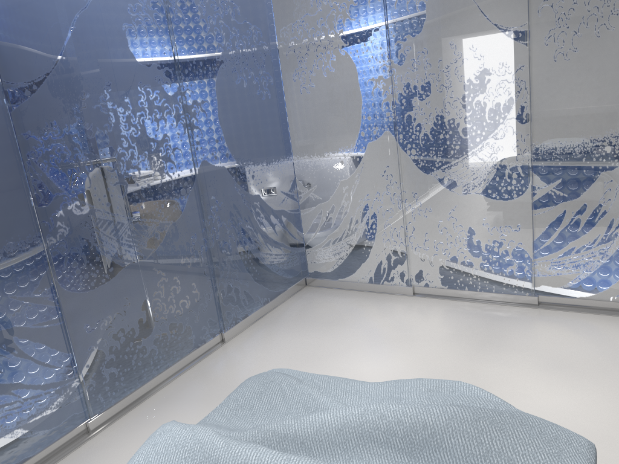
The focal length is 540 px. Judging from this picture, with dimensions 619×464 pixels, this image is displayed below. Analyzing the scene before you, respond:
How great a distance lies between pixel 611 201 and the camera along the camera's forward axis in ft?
10.3

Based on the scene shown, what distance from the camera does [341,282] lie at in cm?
425

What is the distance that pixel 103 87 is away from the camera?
276 centimetres

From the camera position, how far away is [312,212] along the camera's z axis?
4.21 m

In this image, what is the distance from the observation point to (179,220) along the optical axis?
3250 millimetres

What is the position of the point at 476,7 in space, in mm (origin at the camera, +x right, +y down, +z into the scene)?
(996, -1343, 3205)

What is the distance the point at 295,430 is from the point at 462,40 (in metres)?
2.61

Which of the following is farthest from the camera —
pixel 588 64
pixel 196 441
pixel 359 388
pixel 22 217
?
pixel 588 64

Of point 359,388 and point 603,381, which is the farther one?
point 603,381

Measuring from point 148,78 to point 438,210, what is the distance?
2.05 m

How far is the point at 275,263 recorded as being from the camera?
4.07 metres

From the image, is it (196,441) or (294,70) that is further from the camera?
(294,70)

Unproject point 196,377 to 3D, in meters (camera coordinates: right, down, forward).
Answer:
(-0.68, 0.87, 3.20)

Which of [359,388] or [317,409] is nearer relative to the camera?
[317,409]

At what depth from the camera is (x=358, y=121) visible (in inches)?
149

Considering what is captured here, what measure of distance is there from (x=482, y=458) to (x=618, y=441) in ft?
3.66

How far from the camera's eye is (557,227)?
11.0 ft

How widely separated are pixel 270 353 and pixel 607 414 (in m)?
1.86

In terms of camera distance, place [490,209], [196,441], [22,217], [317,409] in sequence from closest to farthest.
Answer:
[196,441] → [317,409] → [22,217] → [490,209]

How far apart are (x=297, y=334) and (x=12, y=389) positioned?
5.64 feet

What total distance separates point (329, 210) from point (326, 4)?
1.46 metres

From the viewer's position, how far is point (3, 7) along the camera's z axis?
7.64 feet

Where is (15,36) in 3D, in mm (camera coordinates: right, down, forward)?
(-1303, -866, 2375)
